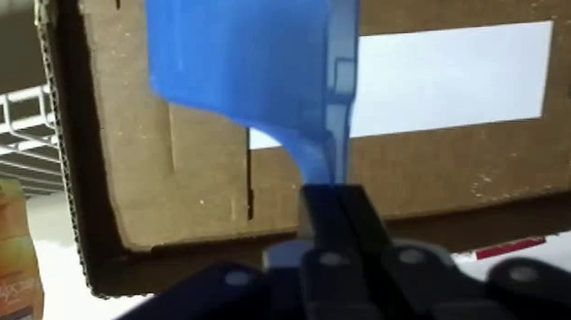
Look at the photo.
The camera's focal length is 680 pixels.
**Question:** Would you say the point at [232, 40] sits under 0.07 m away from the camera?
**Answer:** no

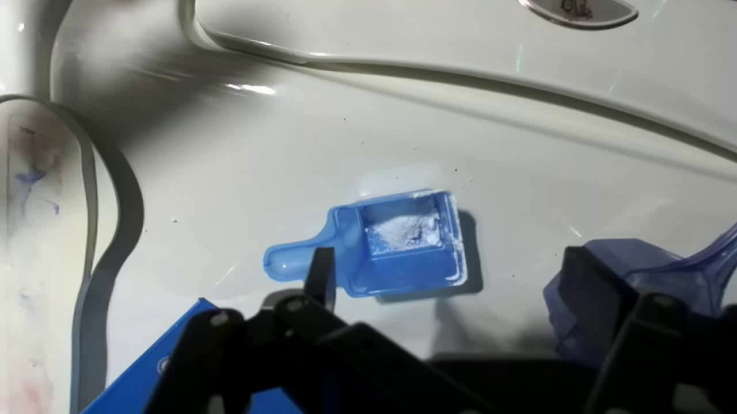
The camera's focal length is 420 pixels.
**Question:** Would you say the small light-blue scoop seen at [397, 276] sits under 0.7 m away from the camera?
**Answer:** yes

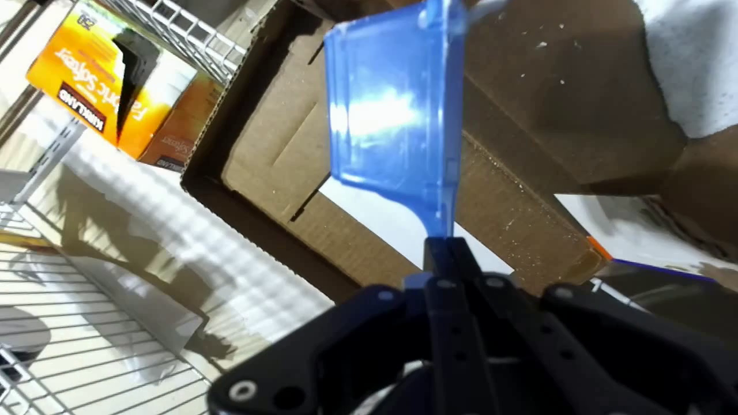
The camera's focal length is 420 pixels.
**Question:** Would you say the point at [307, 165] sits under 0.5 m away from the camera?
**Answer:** yes

